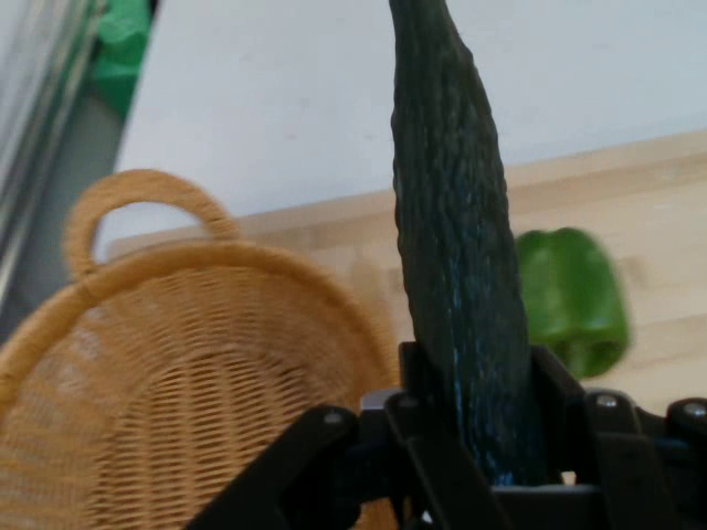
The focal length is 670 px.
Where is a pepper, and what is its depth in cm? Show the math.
Location: (572, 300)
Edge pixels: (561, 229), (587, 377)
Size in pixels = √((587 − 561)² + (377 − 229)²) = 150 px
Physical size ≈ 8.9 cm
Depth = focal length × physical size ÷ size in pixels = 670 × 8.9 ÷ 150 = 39.8 cm
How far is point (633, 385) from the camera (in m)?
0.400
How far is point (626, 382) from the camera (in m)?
0.401
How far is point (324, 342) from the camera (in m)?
0.417
